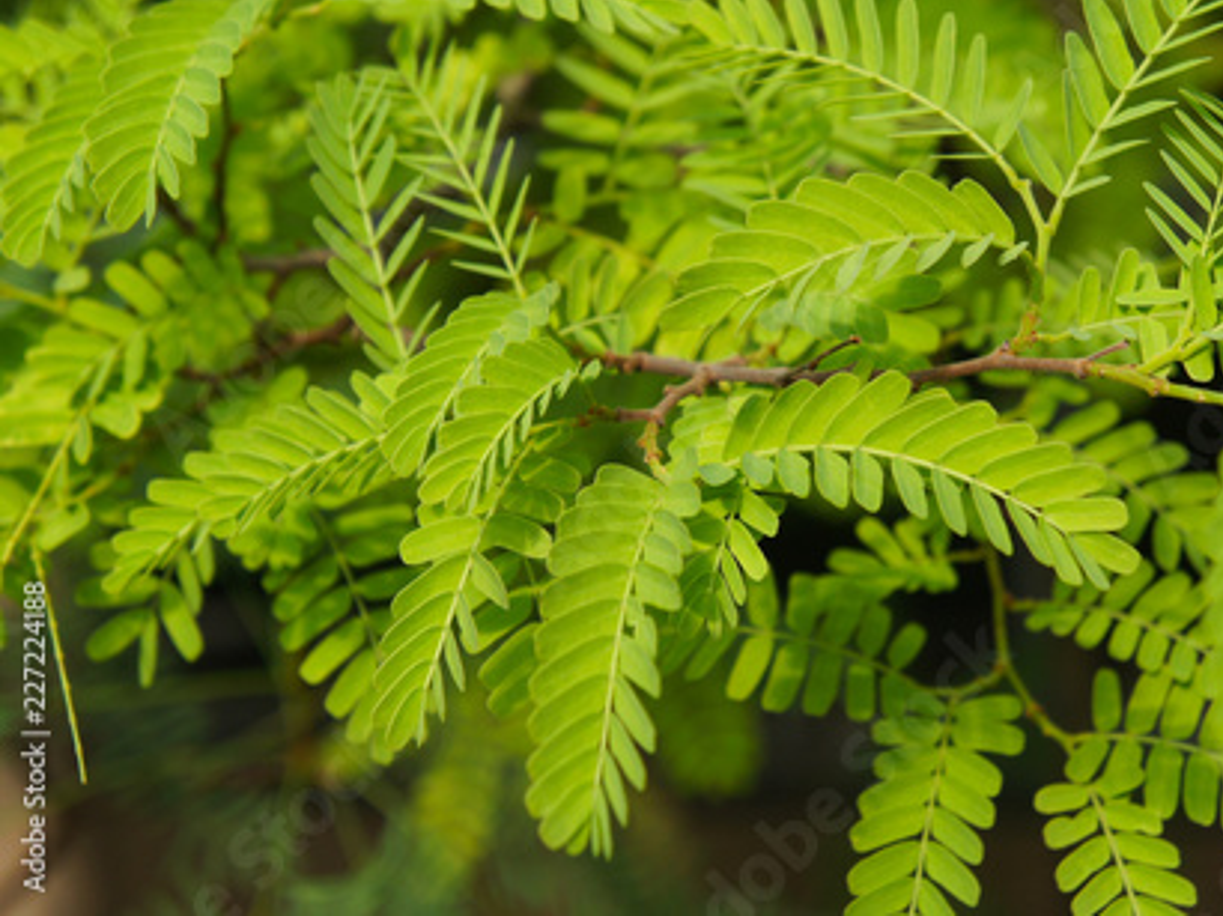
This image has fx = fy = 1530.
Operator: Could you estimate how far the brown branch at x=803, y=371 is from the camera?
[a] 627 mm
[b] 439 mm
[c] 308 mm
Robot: c
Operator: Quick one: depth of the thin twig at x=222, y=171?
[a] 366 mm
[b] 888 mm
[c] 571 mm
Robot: a
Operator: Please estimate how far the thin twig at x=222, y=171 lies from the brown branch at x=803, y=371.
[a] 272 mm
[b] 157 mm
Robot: b
